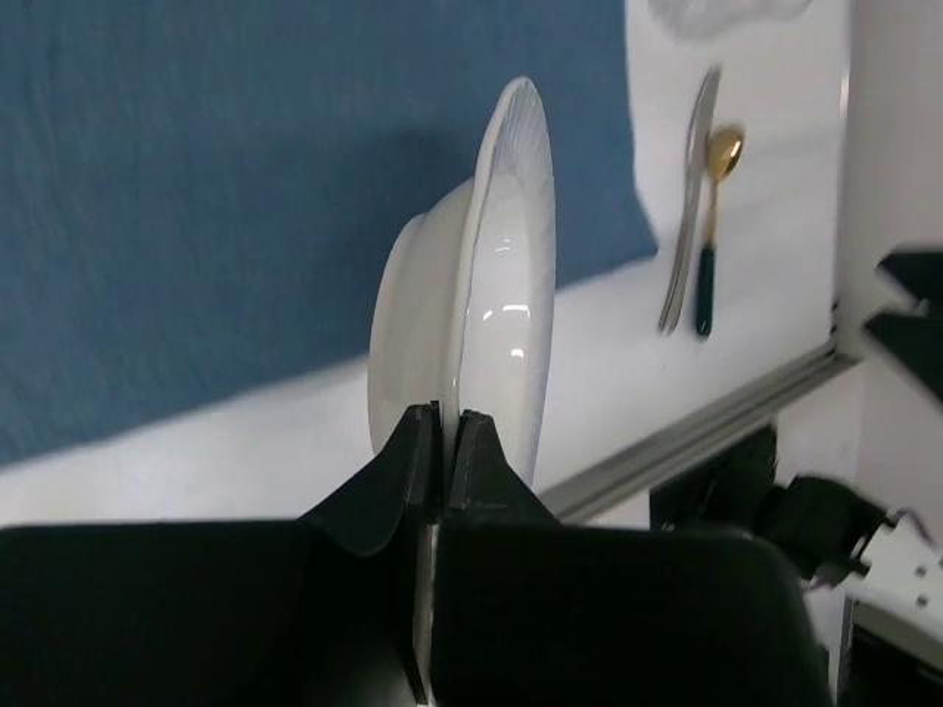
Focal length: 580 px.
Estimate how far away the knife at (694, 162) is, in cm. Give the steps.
True size ~ 22.3 cm
Opposite edges: (667, 334), (710, 67)
Apparent size = sqrt((710 - 667)**2 + (334 - 67)**2) = 270 px
Depth = focal length * true size / apparent size = 580 * 22.3 / 270 = 47.9 cm
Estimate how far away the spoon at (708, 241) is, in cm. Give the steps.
True size ~ 16.5 cm
Opposite edges: (695, 319), (728, 127)
Apparent size = sqrt((728 - 695)**2 + (319 - 127)**2) = 195 px
Depth = focal length * true size / apparent size = 580 * 16.5 / 195 = 49.1 cm
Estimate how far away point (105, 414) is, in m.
0.287
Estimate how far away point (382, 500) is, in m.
0.088
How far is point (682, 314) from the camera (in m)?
0.522
